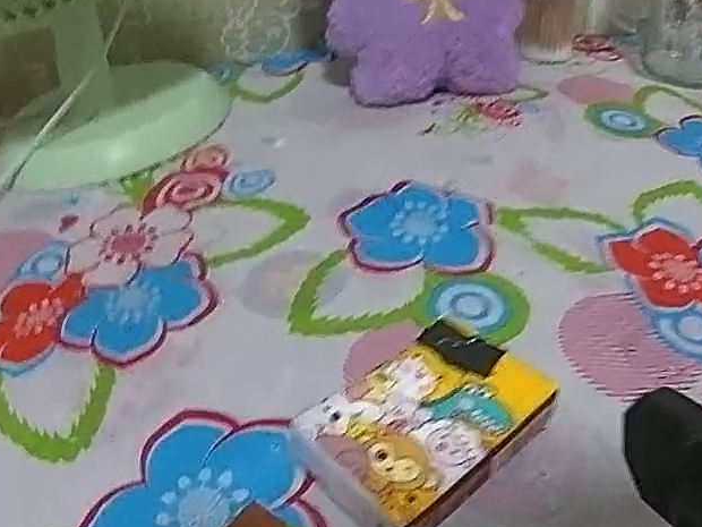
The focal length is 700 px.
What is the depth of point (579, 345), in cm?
27.5
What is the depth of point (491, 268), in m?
0.314
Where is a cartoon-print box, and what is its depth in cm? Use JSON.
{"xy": [397, 445], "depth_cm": 21.0}
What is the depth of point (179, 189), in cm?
38.2
